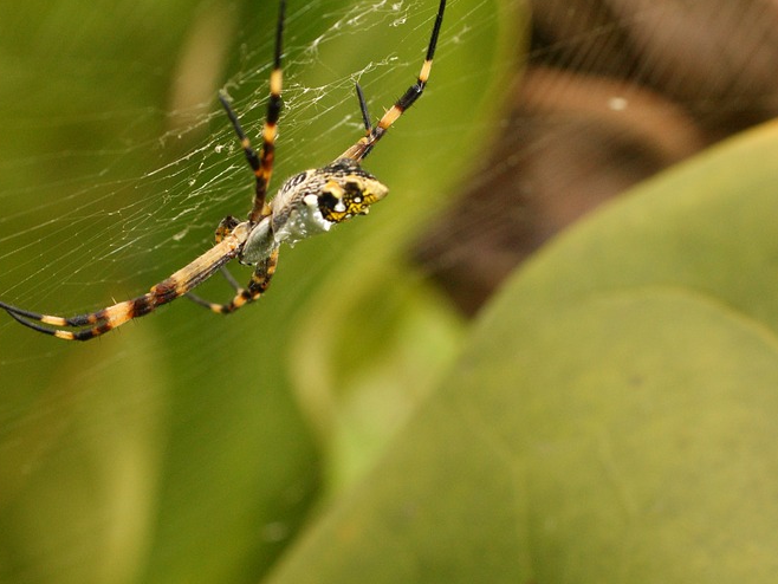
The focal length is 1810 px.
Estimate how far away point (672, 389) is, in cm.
14.1
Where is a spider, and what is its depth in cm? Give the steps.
Location: (263, 222)
Opposite edges: (63, 339), (445, 8)
Size in pixels = √((445 − 63)² + (339 − 8)²) = 505 px
Physical size ≈ 4.5 cm
Distance from the camera = focal length × physical size / size in pixels = 1810 × 4.5 / 505 = 16.1 cm
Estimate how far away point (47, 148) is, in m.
0.192
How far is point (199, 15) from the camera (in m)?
0.200
